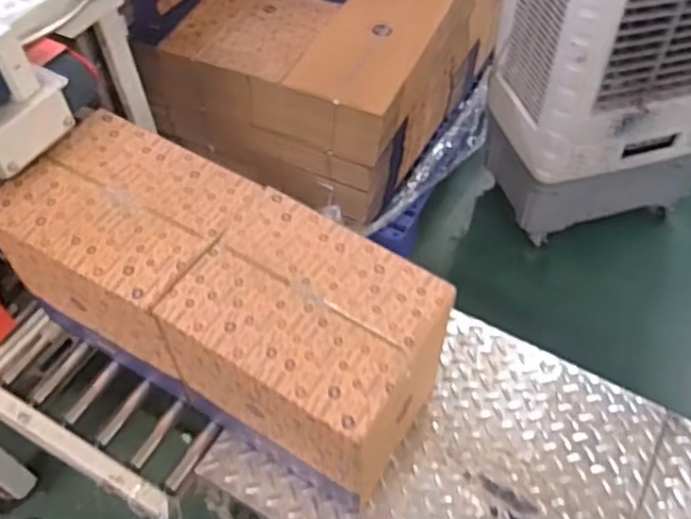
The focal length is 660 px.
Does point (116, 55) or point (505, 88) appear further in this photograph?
point (505, 88)

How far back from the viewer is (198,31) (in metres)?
1.620

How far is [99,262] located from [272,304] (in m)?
0.259

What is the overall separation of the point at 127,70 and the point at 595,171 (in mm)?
1161

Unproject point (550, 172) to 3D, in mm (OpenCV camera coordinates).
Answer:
(509, -218, 1586)

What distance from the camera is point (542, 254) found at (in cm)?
192.3

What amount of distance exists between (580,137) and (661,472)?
0.781m

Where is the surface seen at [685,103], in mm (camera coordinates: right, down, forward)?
(826, -380, 1532)

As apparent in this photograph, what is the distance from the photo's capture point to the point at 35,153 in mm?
1044

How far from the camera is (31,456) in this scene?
5.089 ft

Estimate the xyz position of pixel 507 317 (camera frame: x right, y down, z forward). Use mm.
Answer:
(487, 169, 1944)

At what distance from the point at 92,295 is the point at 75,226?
0.107 m

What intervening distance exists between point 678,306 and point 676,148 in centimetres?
47.8

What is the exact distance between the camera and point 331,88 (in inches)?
58.38

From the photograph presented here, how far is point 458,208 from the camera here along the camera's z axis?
201.2 cm

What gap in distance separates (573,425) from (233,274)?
0.655 m

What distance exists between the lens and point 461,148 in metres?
2.035

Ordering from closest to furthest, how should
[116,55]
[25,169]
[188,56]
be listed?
1. [25,169]
2. [116,55]
3. [188,56]

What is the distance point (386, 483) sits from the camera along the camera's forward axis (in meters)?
1.110

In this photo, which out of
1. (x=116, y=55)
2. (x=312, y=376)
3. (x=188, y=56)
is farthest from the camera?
(x=188, y=56)

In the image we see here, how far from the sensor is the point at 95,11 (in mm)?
1183

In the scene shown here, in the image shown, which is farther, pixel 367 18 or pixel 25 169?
pixel 367 18

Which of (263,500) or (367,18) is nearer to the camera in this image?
(263,500)
